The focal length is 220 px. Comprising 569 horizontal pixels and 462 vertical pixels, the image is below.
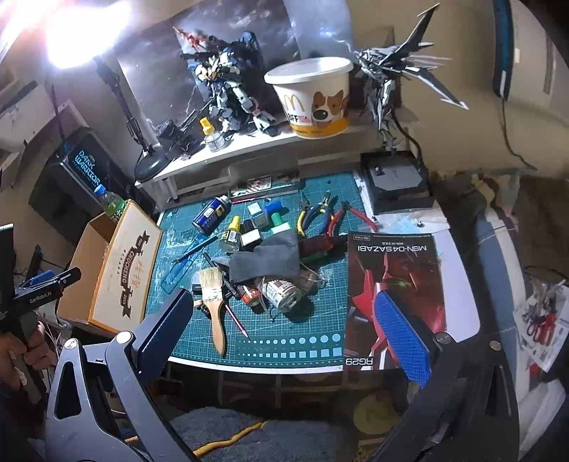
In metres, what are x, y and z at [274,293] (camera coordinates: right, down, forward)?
(-0.014, 0.109, 0.358)

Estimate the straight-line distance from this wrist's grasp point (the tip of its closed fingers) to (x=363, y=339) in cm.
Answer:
27.1

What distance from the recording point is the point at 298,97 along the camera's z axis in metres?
0.349

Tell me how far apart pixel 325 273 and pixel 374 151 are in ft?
1.136

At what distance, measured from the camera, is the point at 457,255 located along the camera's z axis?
1.123ft

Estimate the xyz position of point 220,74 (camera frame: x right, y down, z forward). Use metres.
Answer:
(-0.130, -0.322, 0.362)

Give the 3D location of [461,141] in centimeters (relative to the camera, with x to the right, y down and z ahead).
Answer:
(67.4, -33.0, 57.3)

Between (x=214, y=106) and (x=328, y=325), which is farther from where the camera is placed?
(x=214, y=106)

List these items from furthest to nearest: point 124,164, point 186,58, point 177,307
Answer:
1. point 124,164
2. point 186,58
3. point 177,307

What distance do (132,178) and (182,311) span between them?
0.771 m

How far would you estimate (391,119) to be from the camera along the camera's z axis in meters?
0.380

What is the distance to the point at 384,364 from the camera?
0.907 ft

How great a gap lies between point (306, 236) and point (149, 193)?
61.2 centimetres

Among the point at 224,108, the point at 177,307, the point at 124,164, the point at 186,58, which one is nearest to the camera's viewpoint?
the point at 177,307

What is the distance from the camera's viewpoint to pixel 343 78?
1.051 feet

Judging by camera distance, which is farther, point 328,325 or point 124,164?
point 124,164

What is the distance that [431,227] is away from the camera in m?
0.393

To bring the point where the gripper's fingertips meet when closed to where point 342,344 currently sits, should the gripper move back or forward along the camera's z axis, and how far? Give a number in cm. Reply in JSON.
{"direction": "forward", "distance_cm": 19.2}

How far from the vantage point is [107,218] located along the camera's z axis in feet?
1.746

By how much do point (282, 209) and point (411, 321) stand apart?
1.552 ft

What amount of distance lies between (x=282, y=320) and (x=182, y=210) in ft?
1.530

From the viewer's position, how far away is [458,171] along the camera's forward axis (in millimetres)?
681

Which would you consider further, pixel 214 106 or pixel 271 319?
pixel 214 106

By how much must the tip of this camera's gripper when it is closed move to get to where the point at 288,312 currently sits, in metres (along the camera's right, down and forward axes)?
(0.009, 0.116, 0.250)

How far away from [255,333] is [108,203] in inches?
18.53

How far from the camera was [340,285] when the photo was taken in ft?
1.263

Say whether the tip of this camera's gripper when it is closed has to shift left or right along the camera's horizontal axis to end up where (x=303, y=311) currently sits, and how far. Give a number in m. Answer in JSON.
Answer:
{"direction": "right", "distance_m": 0.036}
